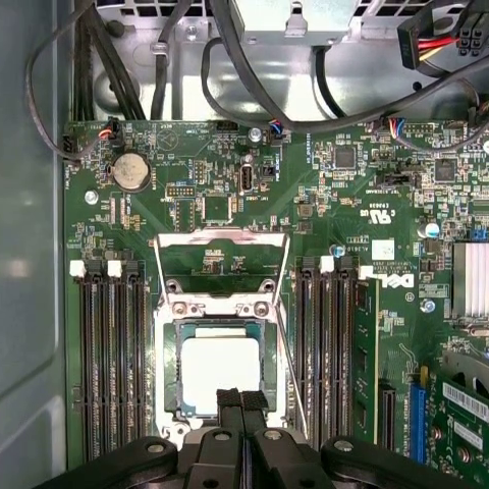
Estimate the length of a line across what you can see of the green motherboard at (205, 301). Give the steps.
True size: about 22.7 cm
Edges: (66, 299), (457, 306)
Size in the image = sqrt((457 - 66)^2 + (306 - 299)^2) = 391 px
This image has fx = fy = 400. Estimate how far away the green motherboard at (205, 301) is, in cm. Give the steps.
Depth = focal length * true size / size in the image = 400 * 22.7 / 391 = 23.2 cm
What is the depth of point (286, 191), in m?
0.232
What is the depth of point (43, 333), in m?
0.211
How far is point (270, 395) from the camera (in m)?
0.234
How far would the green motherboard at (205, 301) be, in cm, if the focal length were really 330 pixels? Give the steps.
Depth = focal length * true size / size in the image = 330 * 22.7 / 391 = 19.2 cm
